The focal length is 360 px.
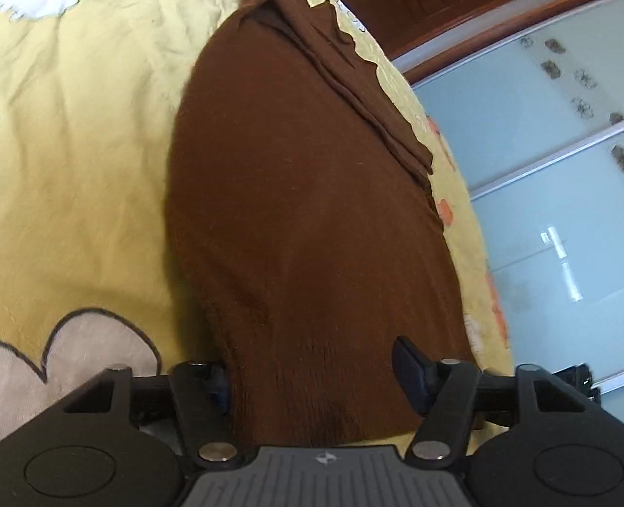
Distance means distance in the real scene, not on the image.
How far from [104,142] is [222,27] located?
15.3cm

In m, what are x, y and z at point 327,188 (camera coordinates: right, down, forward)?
(0.010, -0.045, 0.247)

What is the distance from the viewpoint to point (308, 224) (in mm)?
205

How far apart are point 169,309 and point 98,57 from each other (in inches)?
4.82

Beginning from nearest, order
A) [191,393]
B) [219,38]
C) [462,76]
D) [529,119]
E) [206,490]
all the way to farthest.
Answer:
[206,490], [191,393], [219,38], [529,119], [462,76]

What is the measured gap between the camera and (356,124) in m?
0.37

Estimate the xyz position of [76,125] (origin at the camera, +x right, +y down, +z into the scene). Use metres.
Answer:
(-0.091, -0.050, 0.114)

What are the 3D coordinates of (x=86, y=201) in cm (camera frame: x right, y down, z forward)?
(-7.9, -1.8, 10.9)

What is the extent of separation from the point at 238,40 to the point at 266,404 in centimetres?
24.3

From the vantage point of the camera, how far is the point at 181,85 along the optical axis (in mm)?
172

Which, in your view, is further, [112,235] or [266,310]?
[266,310]

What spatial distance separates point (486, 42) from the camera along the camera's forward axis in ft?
4.62

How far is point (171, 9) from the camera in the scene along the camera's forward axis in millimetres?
188

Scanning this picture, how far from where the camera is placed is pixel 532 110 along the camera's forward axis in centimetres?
116.1

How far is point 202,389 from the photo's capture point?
0.274 ft

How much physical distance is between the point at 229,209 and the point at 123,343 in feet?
0.26

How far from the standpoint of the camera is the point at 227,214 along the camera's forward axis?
0.16 m

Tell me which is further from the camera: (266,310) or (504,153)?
(504,153)

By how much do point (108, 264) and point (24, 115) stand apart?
0.07 meters

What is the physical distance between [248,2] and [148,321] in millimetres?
292

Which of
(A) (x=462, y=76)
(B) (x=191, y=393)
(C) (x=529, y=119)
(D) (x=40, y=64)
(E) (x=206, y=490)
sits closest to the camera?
(E) (x=206, y=490)

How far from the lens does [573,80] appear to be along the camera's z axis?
1070 mm
